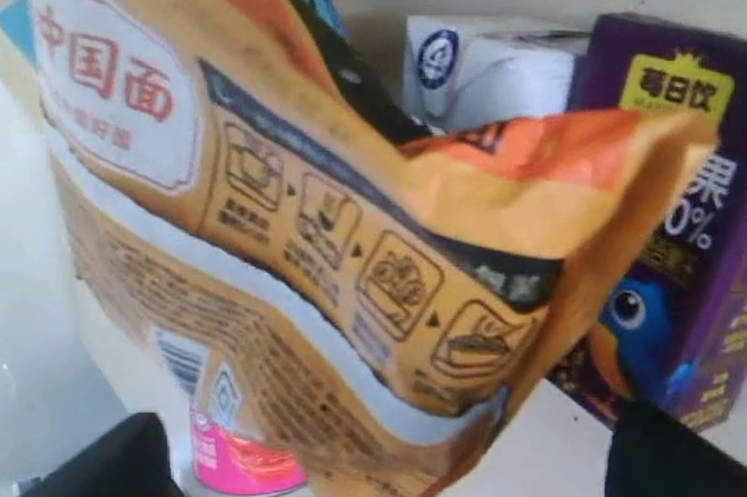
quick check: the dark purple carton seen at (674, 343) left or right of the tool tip right
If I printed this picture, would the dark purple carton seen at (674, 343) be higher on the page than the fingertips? yes
